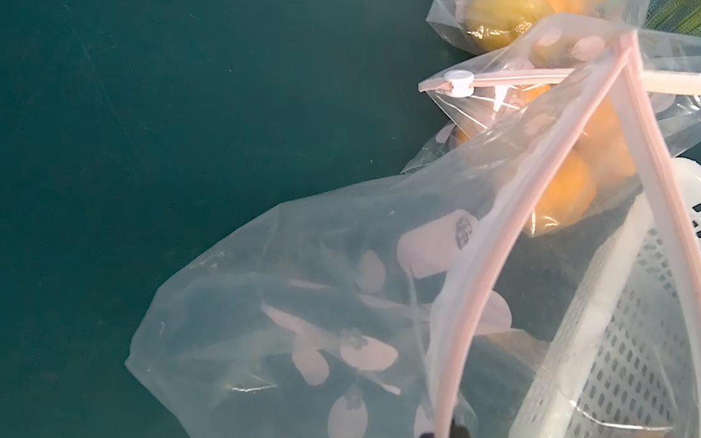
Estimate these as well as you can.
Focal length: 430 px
Operator: For this image, is point (91, 414) less than 400 mm away from the camera?
Robot: Yes.
Operator: Figure out the depth difference between point (313, 11) and the closer point (117, 340)
I need it in millimeters. A rough figure will do.
Robot: 68 mm.
Operator: Estimate the distance between the camera and point (52, 152). I need it in millimeters. A rough figure will do.
Robot: 293 mm.
Operator: Camera distance of point (69, 415)? I need it in millimeters. A rough figure will do.
Robot: 267 mm.
